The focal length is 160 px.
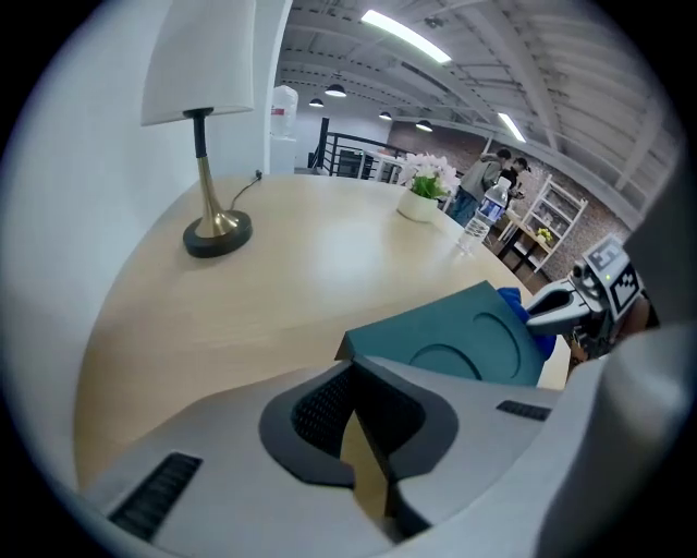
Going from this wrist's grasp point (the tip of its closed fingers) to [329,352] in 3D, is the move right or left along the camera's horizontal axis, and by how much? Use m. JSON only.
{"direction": "left", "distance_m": 0.031}

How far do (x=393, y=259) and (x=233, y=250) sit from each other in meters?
0.30

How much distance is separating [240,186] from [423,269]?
59.2 cm

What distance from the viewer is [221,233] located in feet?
0.77

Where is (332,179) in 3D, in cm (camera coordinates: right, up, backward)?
(-7.6, 40.9, -64.0)

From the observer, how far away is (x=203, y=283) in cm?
19.1

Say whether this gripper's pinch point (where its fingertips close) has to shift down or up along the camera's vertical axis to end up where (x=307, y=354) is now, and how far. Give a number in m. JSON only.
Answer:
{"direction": "down", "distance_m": 0.033}

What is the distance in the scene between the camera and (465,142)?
3474 mm

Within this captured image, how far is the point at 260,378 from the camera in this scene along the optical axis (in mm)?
137

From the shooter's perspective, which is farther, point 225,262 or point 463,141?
point 463,141

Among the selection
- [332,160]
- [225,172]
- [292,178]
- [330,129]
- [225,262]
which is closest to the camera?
[225,262]

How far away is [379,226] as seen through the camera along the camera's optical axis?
0.41 m

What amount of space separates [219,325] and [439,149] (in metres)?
6.56

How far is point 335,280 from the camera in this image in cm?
25.1

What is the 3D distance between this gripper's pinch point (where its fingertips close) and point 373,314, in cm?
11.3

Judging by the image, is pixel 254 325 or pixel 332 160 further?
pixel 332 160

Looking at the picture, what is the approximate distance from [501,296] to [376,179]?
9.773 ft

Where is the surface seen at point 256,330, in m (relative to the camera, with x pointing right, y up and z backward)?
(-0.109, -0.064, -0.170)

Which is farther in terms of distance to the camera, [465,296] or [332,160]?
[332,160]

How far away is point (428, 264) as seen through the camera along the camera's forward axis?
33.7 centimetres

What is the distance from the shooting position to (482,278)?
35.3 cm

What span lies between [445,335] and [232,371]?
8.58 inches

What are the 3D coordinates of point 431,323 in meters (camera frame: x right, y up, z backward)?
(0.079, -0.047, -0.148)

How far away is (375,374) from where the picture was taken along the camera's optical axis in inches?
3.10

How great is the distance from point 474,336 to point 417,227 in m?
0.39

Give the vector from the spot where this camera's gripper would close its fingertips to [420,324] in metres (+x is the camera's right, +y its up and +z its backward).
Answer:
(0.059, 0.007, -0.035)

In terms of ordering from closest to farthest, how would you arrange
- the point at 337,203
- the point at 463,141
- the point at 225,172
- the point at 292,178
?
the point at 337,203 < the point at 292,178 < the point at 225,172 < the point at 463,141
